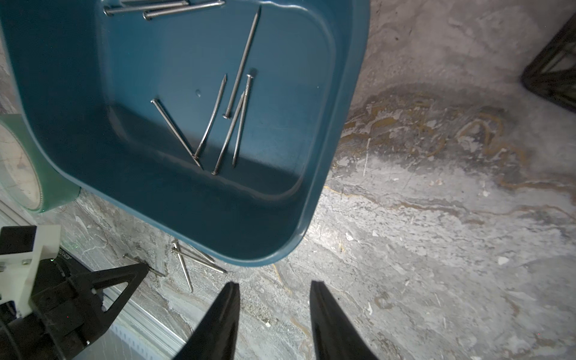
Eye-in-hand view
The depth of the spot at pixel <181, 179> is 212 millimeters.
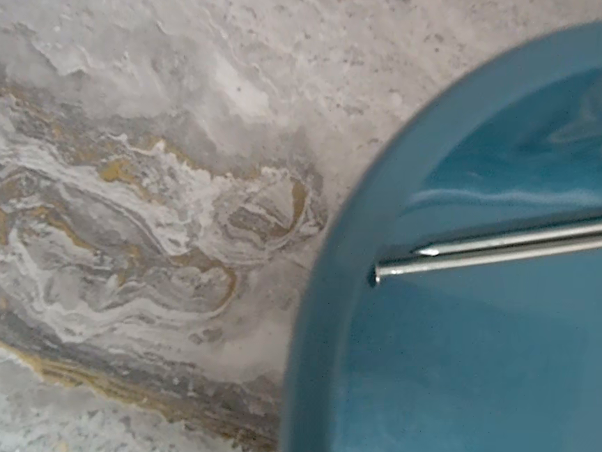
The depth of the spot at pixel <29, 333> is 110 millimeters.
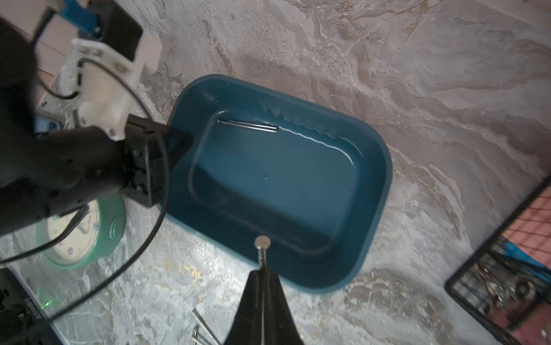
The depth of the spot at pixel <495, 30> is 226 millimeters.
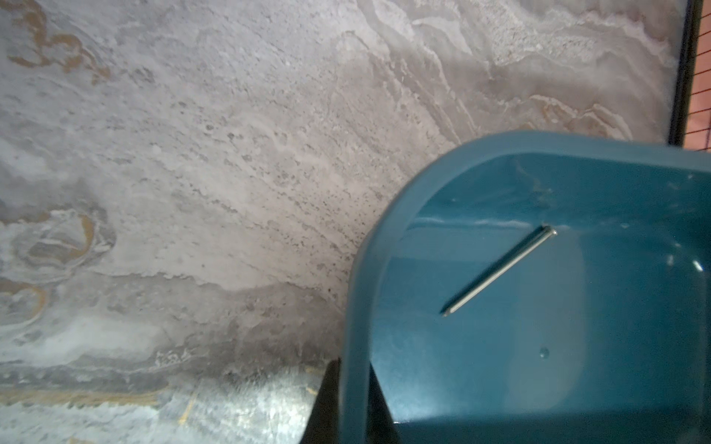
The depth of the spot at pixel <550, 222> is 139 millimeters.
